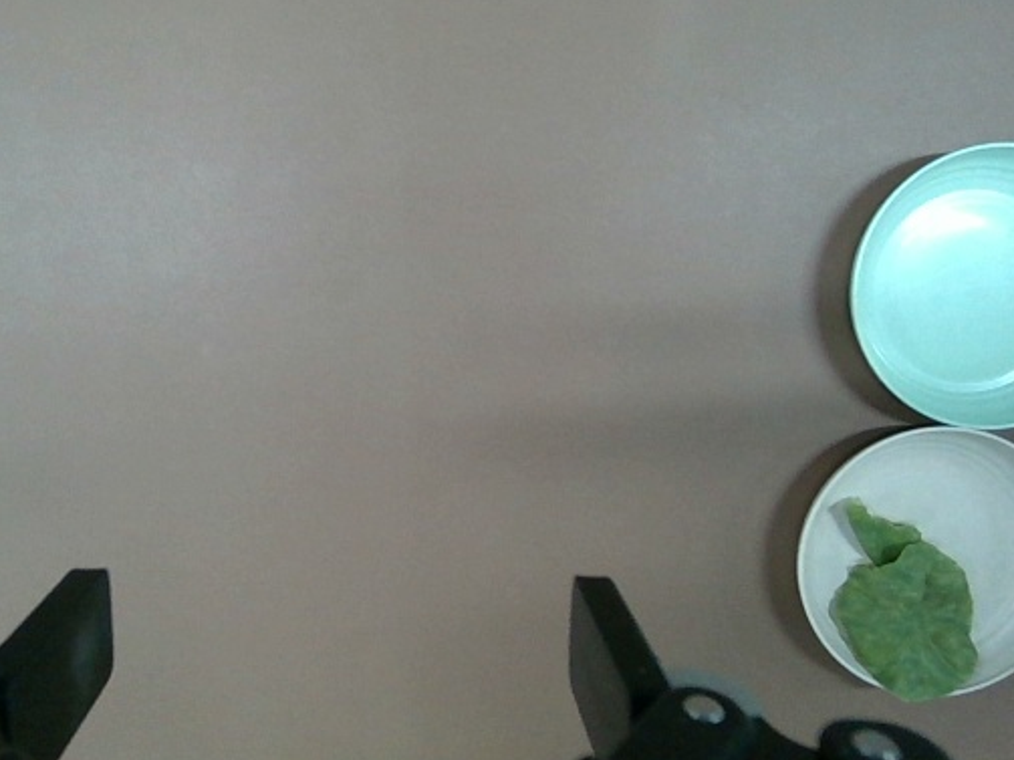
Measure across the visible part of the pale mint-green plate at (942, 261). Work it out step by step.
True size ≈ 18.1 cm
Opposite edges: (940, 158), (940, 420)
Apparent size = 420 - 158 = 262 px
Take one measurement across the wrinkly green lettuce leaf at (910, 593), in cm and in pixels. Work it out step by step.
True size ≈ 11.6 cm
Opposite edges: (894, 691), (920, 534)
Apparent size = sqrt((920 - 894)^2 + (691 - 534)^2) = 159 px
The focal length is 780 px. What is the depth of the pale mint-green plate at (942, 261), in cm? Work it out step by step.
Depth = focal length * true size / apparent size = 780 * 18.1 / 262 = 53.9 cm
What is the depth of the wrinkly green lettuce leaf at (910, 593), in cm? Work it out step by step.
Depth = focal length * true size / apparent size = 780 * 11.6 / 159 = 56.9 cm
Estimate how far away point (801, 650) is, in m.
0.580
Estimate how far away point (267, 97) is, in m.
0.548
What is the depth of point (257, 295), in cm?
55.9
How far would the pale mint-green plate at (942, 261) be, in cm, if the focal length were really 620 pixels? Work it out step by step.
Depth = focal length * true size / apparent size = 620 * 18.1 / 262 = 42.8 cm
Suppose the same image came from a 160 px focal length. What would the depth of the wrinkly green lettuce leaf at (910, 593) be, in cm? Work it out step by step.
Depth = focal length * true size / apparent size = 160 * 11.6 / 159 = 11.7 cm
